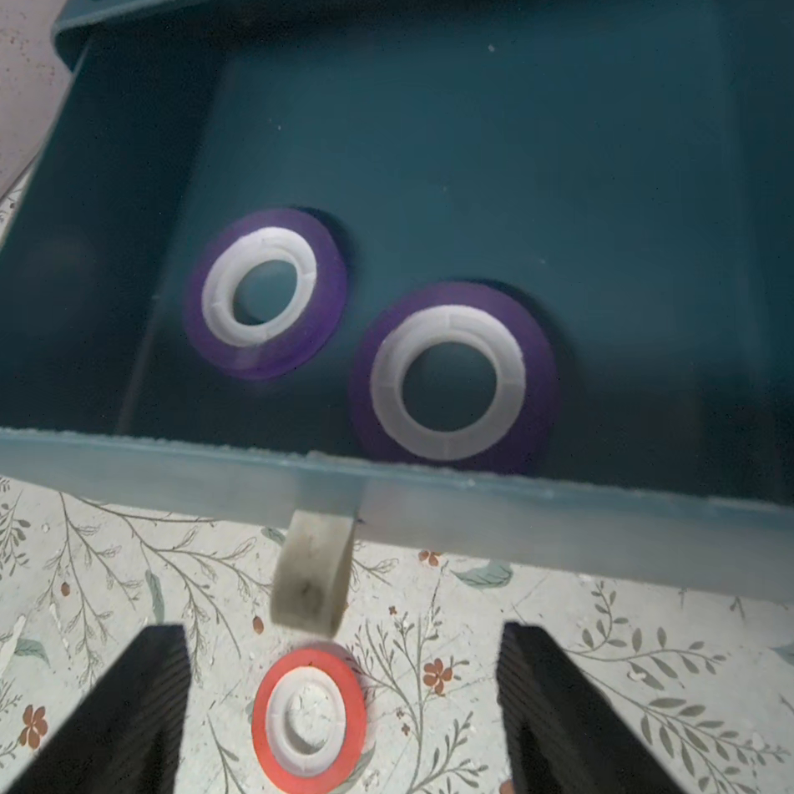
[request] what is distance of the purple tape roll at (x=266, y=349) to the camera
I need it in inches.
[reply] about 6.4 in
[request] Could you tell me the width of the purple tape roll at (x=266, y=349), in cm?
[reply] about 5.2 cm
